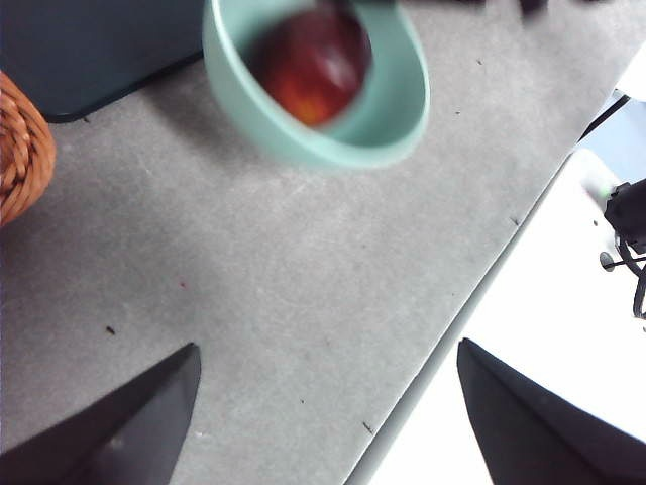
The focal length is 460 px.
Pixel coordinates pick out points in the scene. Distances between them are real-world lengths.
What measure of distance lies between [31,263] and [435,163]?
28.8 cm

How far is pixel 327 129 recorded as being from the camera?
27.0 cm

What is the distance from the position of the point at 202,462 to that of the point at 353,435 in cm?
9.0

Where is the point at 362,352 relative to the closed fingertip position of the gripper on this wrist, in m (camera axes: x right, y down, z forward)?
(0.020, 0.041, 0.176)

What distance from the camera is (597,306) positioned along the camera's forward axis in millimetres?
408

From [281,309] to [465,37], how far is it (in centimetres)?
32.8

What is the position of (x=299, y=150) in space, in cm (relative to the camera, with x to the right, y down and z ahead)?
(-1.5, -4.5, 22.4)

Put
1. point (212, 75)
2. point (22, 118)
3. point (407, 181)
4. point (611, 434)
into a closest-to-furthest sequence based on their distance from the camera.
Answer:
1. point (611, 434)
2. point (22, 118)
3. point (212, 75)
4. point (407, 181)

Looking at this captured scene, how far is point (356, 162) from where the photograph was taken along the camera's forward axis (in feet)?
0.765

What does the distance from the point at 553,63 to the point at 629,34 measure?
19.2 cm

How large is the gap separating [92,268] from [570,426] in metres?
0.237

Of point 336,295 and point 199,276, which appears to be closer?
point 199,276

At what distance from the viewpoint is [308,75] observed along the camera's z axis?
0.241 m

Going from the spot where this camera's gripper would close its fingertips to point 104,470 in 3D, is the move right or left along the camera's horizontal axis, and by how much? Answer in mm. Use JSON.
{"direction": "left", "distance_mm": 40}

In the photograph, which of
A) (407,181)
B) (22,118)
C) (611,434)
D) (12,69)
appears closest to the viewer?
(611,434)

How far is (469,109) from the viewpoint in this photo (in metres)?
0.414

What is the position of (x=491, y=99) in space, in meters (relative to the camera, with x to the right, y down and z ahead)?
(0.150, -0.134, 0.431)

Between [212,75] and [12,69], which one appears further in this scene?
[12,69]

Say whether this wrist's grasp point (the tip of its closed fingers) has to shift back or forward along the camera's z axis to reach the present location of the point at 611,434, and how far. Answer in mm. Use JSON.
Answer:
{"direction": "back", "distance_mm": 47}

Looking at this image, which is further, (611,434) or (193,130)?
(193,130)

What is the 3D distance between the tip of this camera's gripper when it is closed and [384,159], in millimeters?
144

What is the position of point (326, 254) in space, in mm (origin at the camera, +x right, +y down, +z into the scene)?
(-3, 7, 308)

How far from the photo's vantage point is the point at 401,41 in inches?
11.01

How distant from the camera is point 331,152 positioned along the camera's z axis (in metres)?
0.225

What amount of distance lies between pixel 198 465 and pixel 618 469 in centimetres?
22.1

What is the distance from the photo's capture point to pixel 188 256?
26.8 cm

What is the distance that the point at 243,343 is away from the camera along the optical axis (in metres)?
0.268
